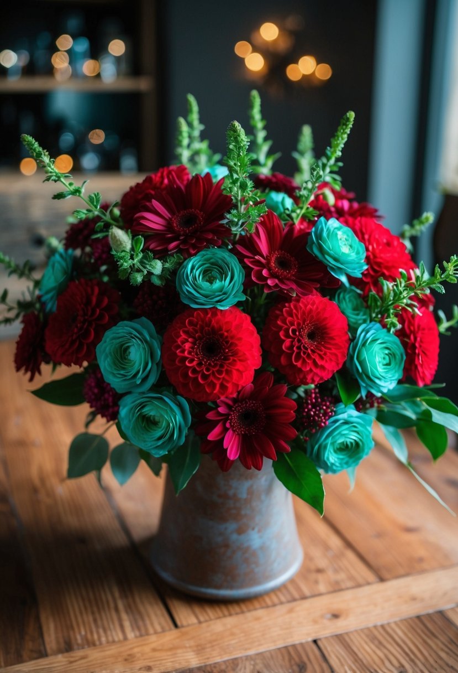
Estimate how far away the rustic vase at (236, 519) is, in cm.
81.6
